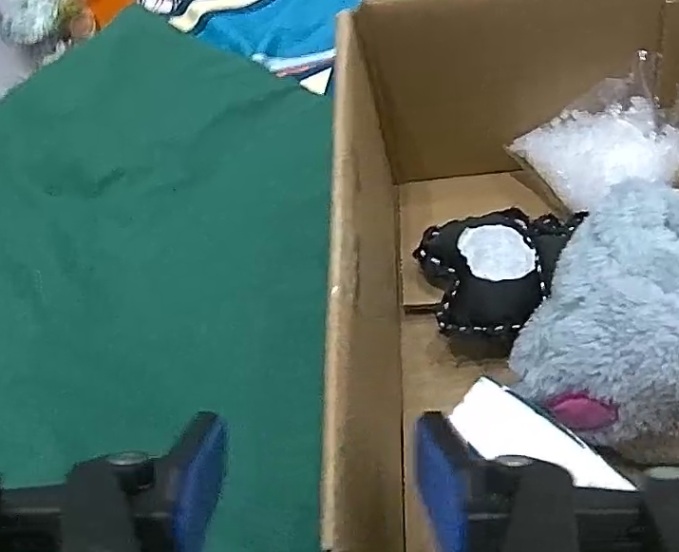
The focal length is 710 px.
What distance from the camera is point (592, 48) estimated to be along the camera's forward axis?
254 mm

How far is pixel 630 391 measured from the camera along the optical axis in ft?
0.605

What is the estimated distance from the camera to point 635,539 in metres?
0.087

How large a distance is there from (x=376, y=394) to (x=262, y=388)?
0.098 metres

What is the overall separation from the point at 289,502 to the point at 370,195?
0.383 ft

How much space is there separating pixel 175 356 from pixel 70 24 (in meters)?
1.125

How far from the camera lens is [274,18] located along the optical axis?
17.13 inches

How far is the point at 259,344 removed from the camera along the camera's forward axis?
0.299 m

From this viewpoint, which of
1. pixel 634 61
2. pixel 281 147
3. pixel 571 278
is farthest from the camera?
pixel 281 147

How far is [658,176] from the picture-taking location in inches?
9.63

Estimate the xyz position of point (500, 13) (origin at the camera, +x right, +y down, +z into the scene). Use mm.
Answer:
(61, -98, 247)

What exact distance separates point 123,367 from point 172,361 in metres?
0.024

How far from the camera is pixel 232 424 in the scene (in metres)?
0.280

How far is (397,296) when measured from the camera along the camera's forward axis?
10.62 inches

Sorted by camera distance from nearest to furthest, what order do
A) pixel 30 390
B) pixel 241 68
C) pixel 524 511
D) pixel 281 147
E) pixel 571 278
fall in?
pixel 524 511
pixel 571 278
pixel 30 390
pixel 281 147
pixel 241 68

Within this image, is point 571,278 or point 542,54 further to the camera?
point 542,54

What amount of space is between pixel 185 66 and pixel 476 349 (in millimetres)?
278

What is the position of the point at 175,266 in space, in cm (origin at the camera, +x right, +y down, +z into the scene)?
(-8.0, -0.4, 33.7)

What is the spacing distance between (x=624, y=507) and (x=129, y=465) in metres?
0.072

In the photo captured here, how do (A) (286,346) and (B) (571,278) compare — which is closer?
(B) (571,278)

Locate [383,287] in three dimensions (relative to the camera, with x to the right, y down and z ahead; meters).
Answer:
(0.014, 0.004, 0.233)

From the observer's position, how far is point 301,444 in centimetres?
26.7

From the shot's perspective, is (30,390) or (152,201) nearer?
(30,390)
